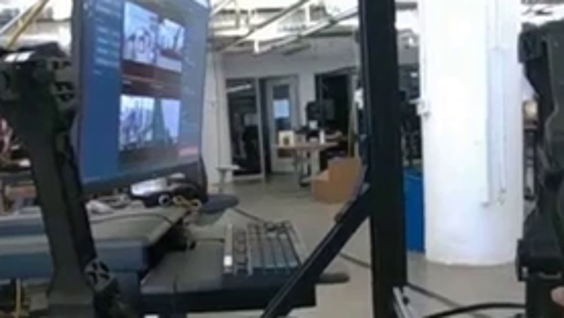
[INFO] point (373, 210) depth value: 81.0 cm
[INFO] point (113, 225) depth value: 126.5 cm
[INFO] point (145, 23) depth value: 122.2 cm
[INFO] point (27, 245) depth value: 112.0 cm
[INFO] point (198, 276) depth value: 109.4 cm
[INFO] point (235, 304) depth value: 102.2 cm
